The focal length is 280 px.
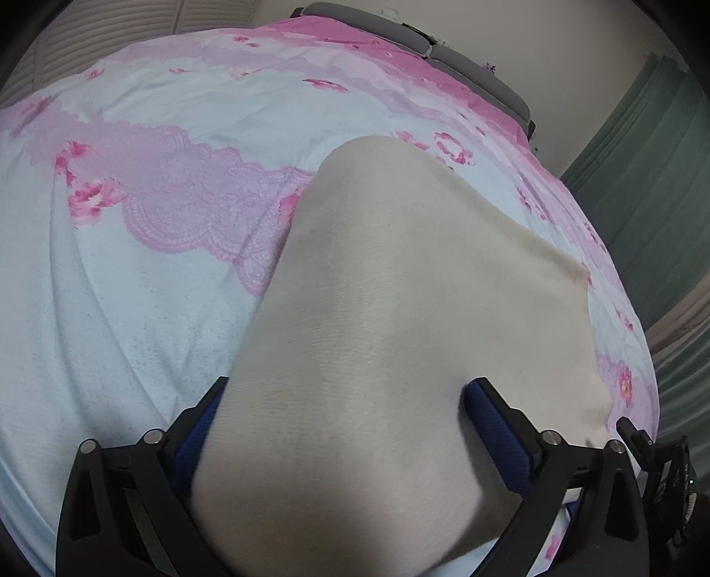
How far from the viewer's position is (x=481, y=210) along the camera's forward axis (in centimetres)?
19.2

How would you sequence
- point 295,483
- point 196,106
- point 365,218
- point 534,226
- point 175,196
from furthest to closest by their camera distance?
point 534,226, point 196,106, point 175,196, point 365,218, point 295,483

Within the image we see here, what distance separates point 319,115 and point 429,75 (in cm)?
124.4

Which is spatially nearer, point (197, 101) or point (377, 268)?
point (377, 268)

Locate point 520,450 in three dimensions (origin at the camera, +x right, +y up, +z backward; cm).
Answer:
(5.0, -4.8, -6.1)

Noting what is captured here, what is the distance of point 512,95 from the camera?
139.4cm

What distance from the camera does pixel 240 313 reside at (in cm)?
12.8

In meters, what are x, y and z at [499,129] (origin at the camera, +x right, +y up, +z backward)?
(0.608, 0.682, -0.906)

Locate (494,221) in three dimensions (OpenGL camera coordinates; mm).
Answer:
(111, 55, -196)

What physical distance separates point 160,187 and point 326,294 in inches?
5.59

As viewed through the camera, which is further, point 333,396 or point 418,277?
point 418,277

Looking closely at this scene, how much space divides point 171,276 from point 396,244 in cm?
10.9

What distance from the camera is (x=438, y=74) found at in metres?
1.093

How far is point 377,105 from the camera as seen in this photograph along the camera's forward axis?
346mm

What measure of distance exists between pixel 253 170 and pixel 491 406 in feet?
0.703

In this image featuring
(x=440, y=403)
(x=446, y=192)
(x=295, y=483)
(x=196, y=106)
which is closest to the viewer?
(x=295, y=483)

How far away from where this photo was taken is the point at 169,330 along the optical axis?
10.1cm

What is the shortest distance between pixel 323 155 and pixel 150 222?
0.168 meters

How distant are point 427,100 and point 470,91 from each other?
1.096m

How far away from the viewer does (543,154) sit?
1.781 meters

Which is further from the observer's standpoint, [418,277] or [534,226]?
[534,226]

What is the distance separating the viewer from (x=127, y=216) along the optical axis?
112 mm

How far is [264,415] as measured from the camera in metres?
0.070
